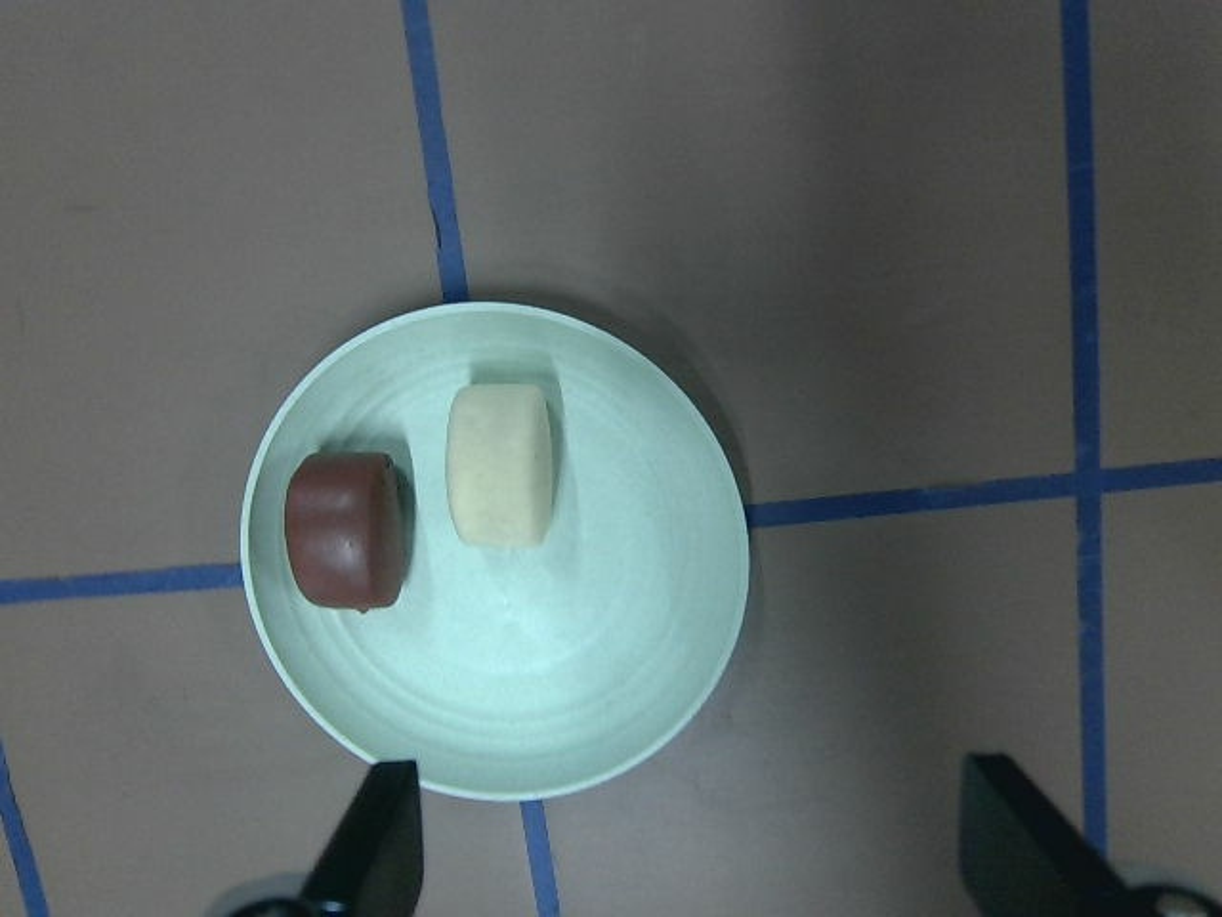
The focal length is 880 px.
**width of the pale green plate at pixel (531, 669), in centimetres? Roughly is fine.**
20 centimetres

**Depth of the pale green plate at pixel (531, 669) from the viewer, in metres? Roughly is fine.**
0.38 metres

